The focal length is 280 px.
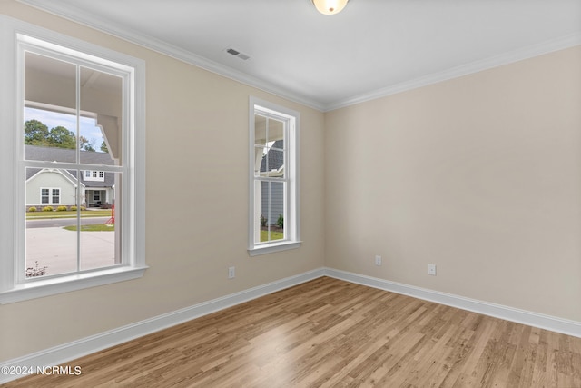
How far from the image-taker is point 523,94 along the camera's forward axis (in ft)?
9.42

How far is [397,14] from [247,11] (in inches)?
48.1

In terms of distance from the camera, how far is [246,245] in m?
3.44

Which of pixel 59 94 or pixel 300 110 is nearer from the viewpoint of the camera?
pixel 59 94

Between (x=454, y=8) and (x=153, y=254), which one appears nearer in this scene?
(x=454, y=8)

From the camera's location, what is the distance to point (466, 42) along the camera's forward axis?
8.87ft

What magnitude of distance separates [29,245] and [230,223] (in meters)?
1.72

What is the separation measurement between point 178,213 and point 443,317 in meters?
2.97

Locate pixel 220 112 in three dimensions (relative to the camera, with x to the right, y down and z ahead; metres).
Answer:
(-0.80, -0.93, 3.21)

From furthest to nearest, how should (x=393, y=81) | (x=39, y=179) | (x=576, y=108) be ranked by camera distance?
(x=393, y=81), (x=576, y=108), (x=39, y=179)

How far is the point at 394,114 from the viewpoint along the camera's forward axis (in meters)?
3.80

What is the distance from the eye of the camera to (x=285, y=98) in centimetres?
398

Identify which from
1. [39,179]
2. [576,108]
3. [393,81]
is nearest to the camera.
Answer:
[39,179]

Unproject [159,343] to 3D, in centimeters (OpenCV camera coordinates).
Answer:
(-113, 129, 242)

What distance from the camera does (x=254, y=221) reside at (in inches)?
143

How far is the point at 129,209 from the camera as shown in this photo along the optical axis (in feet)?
8.50

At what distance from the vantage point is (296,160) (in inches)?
164

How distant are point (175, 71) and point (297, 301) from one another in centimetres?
289

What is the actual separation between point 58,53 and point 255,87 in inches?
77.0

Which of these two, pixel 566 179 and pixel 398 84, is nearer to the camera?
pixel 566 179

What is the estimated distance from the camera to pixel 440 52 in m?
2.89

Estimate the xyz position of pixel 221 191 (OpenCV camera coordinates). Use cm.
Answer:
(-79, -3, 322)

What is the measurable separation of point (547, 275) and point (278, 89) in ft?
11.9
